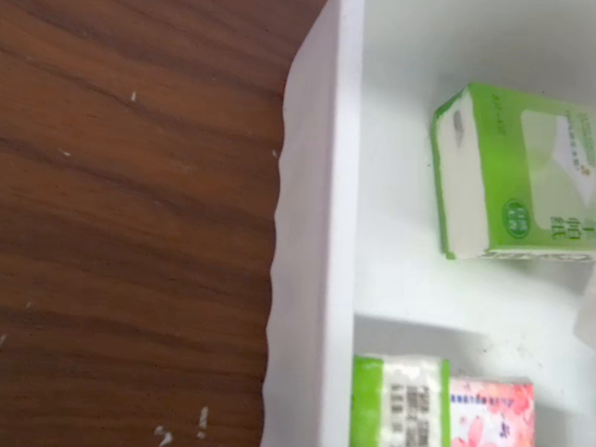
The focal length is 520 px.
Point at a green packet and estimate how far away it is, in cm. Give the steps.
Pixel: (522, 150)
Opposite edges: (529, 256), (530, 94)
Apparent span = sqrt((530 - 529)^2 + (256 - 94)^2) = 162 px
Real span: about 5.3 cm
Depth = focal length * real span / apparent span = 520 * 5.3 / 162 = 17.0 cm
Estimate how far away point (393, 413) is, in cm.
10.2
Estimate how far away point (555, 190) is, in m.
0.177
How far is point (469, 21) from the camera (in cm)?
18.5
